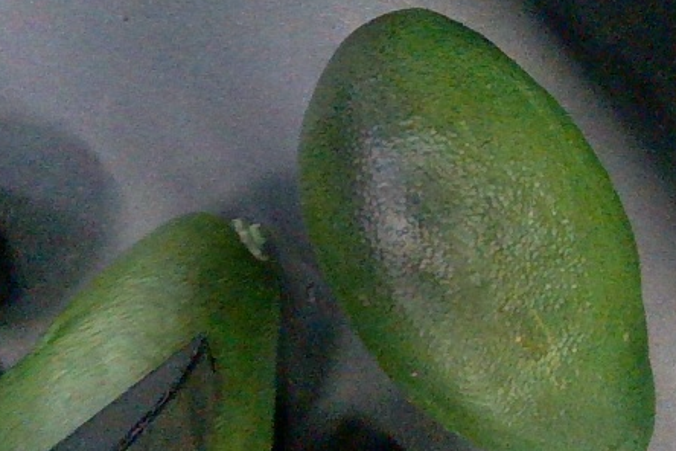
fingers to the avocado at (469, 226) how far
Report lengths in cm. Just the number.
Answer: 2.5
